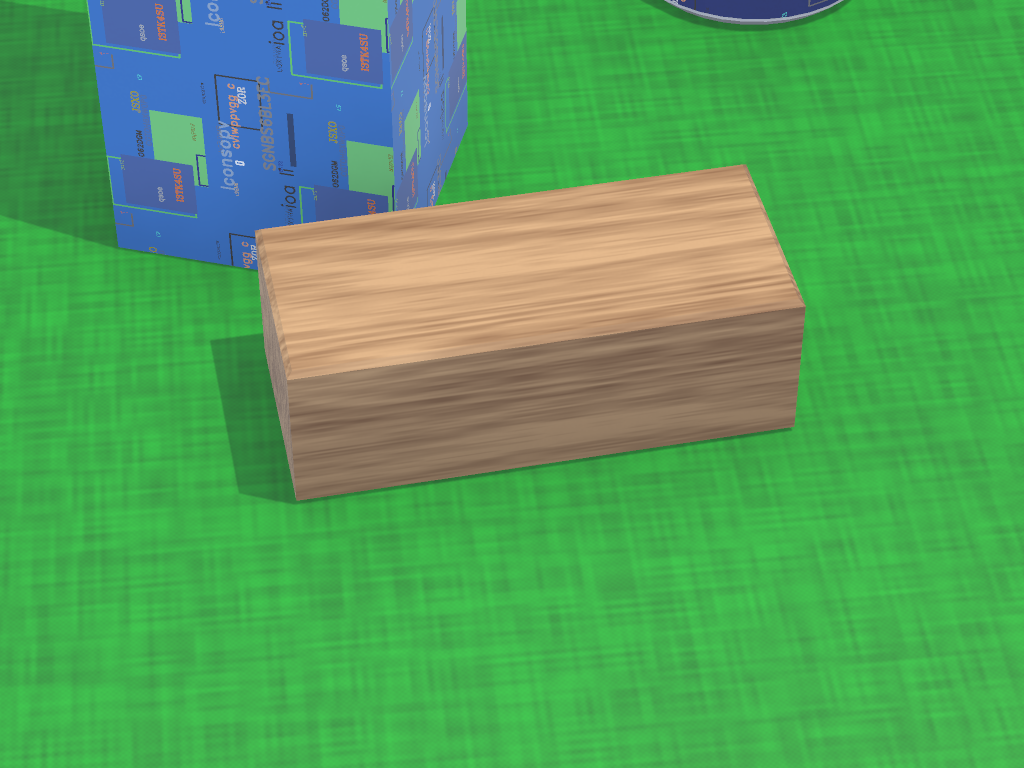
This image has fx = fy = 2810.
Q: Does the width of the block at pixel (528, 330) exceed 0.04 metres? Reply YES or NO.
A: YES
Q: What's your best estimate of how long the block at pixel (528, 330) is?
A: 0.128 metres
